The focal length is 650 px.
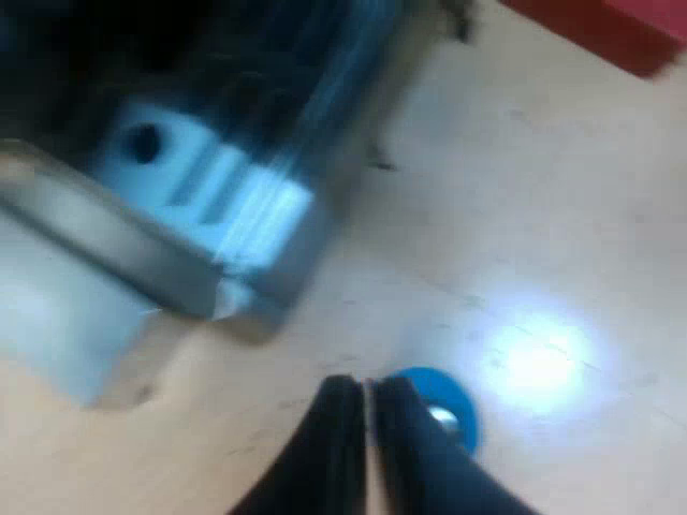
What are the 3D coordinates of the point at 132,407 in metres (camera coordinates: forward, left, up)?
(0.308, 0.103, -0.063)

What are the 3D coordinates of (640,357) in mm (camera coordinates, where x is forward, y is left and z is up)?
(297, -130, -38)

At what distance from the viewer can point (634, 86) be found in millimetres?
320

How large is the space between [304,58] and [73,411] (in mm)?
201

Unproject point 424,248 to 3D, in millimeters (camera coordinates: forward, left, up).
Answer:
(316, -35, 12)

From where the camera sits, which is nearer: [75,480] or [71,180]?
[71,180]

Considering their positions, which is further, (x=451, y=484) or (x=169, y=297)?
(x=169, y=297)

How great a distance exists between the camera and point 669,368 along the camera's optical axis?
11.60 inches

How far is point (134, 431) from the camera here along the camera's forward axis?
0.32 meters

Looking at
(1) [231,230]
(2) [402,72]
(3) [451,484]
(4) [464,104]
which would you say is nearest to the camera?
(3) [451,484]

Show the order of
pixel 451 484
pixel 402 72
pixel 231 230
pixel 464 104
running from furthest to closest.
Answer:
pixel 464 104 > pixel 402 72 > pixel 231 230 > pixel 451 484

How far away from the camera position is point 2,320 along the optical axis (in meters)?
0.28

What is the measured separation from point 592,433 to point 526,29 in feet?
0.65

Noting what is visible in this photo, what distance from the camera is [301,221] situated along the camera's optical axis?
27.3cm

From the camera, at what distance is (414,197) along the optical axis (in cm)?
32.0

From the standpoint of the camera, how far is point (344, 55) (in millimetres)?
274

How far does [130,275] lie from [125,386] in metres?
0.05

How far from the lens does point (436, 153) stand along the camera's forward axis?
323 millimetres

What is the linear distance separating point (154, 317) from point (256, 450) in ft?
0.27

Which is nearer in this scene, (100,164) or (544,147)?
(100,164)

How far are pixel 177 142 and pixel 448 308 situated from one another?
0.470ft

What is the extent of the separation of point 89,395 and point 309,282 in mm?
110

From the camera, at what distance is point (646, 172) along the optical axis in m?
0.31
